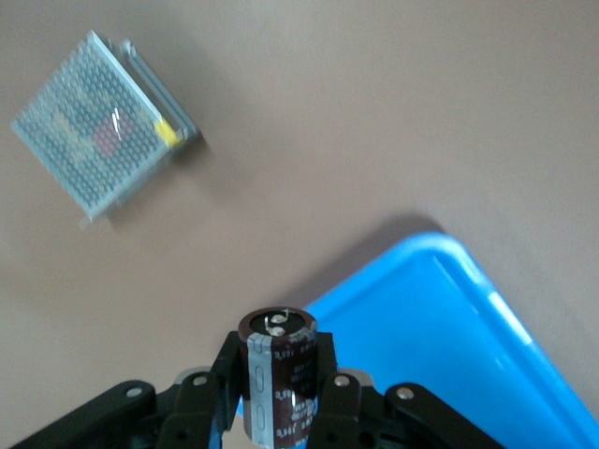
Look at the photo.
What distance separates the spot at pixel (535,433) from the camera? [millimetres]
351 mm, roughly.

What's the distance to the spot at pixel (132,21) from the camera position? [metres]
Estimated at 0.30 m.

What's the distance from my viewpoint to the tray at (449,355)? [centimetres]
Roughly 34 cm.

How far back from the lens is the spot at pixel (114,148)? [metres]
Maybe 0.29 m.

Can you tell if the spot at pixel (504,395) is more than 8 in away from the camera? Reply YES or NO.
YES

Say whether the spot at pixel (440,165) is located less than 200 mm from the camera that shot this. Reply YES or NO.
NO

